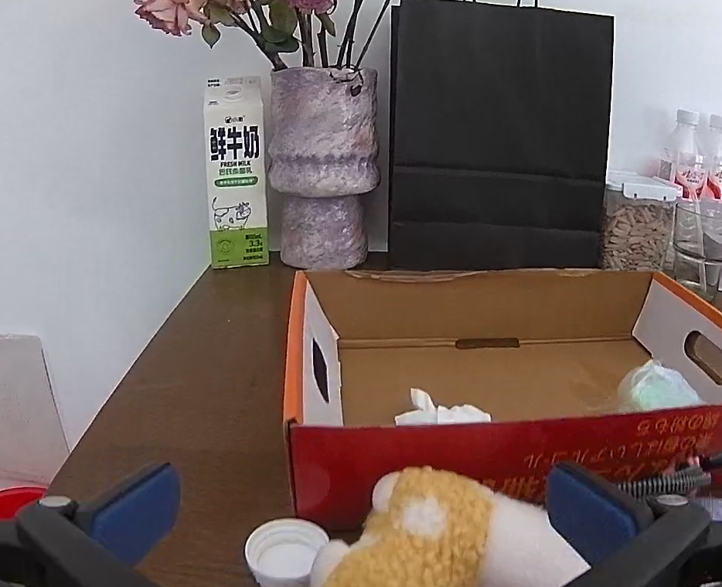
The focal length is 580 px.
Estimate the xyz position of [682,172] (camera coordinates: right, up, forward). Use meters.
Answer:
(0.442, 0.172, 0.697)

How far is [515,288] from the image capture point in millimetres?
501

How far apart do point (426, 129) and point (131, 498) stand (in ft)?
1.945

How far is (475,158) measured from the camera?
2.139 ft

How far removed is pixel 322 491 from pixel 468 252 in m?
0.452

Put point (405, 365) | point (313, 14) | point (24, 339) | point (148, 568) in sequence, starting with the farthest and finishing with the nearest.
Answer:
point (24, 339) → point (313, 14) → point (405, 365) → point (148, 568)

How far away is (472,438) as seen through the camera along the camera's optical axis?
27.6cm

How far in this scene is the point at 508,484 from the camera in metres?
0.291

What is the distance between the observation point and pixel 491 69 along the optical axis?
2.040 feet

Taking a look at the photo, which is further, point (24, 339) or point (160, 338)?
point (24, 339)

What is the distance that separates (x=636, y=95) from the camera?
0.715 m

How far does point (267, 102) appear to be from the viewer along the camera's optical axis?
2.264 ft

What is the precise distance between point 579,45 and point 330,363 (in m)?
0.469

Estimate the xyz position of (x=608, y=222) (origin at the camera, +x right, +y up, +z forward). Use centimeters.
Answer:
(30.9, 9.2, 67.4)

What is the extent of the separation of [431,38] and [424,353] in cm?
36.5

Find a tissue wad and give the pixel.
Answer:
(441, 412)

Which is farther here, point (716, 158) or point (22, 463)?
point (22, 463)

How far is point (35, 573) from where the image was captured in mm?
79
